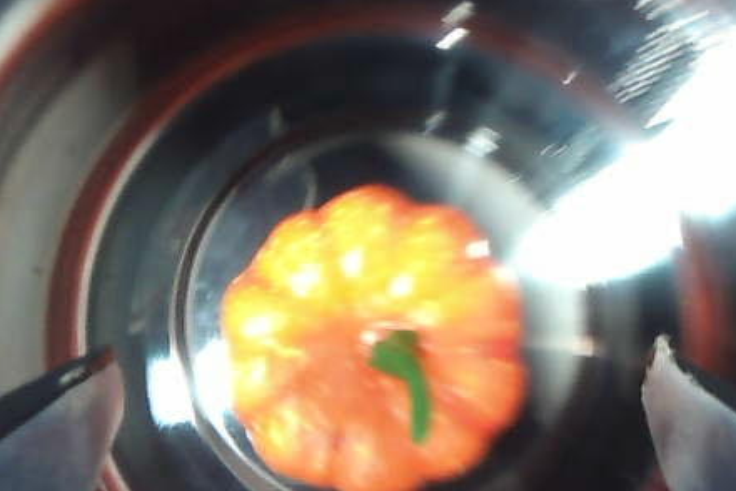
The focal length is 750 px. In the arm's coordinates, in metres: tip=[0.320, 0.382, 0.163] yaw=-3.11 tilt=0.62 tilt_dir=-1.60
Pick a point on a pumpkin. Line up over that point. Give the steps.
Pumpkin: pixel (373, 343)
Spot straight below the gripper: (373, 380)
Error right in the picture ≈ -0.001 m
Error up in the picture ≈ 0.010 m
Picture right, in the arm's axes = (cos(yaw), sin(yaw)) = (cos(-3.11), sin(-3.11)) = (-1.000, -0.032)
Picture up, in the arm's axes = (-sin(yaw), cos(yaw)) = (0.032, -1.000)
Move = error right × picture right + error up × picture up = -0.001 × (-1.000, -0.032) + 0.010 × (0.032, -1.000) = (0.001, -0.010) m
Target = tip + move = (0.320, 0.382) + (0.001, -0.010) = (0.321, 0.372) m
Length of the move = √(0.001² + (-0.010)²) = 0.010 m
Lined up already (within 0.02 m)? 0.010 < 0.02, so yes
